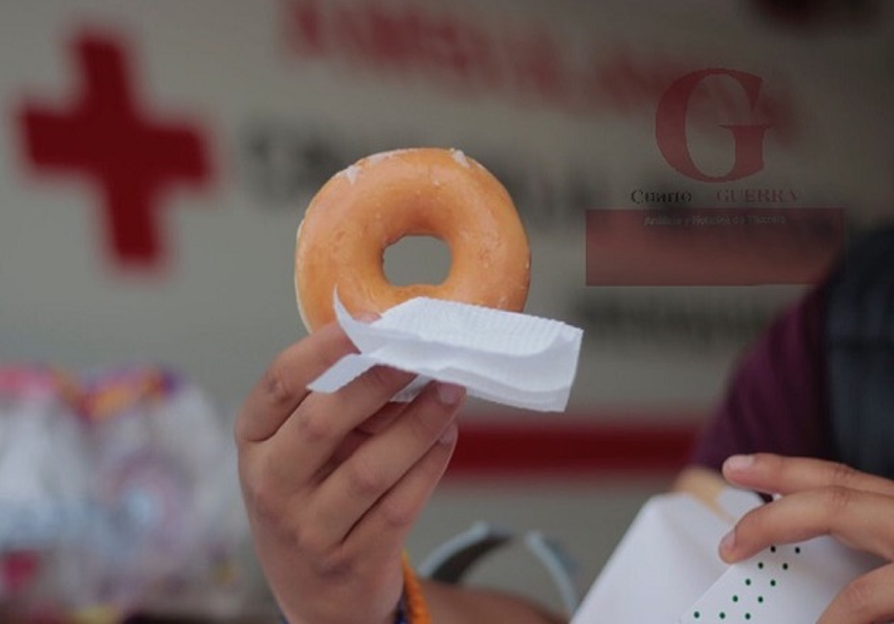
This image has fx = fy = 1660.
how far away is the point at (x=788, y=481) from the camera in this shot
approximately 25.3 inches
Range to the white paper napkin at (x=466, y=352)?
approximately 22.9 inches
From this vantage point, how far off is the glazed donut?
approximately 25.9 inches
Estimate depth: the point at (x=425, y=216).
approximately 26.1 inches
